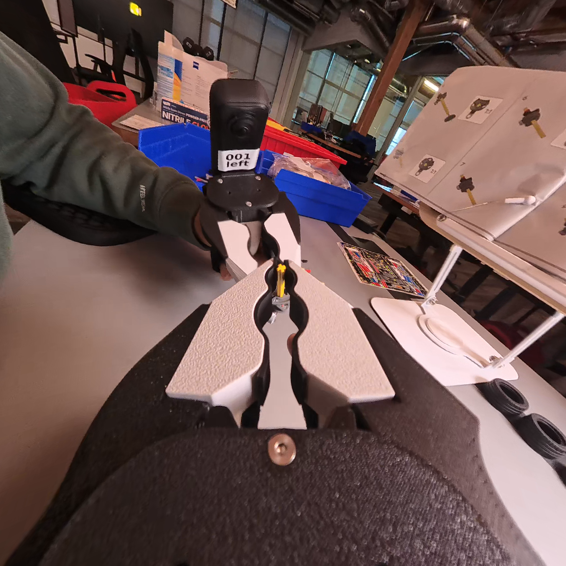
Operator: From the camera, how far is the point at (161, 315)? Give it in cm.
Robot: 25.0
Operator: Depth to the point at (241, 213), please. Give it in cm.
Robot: 23.1
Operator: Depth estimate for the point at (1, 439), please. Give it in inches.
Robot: 5.6
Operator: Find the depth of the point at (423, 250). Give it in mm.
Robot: 2026
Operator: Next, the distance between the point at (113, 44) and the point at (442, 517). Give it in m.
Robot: 6.390
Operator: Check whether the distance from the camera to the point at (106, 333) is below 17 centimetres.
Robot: no
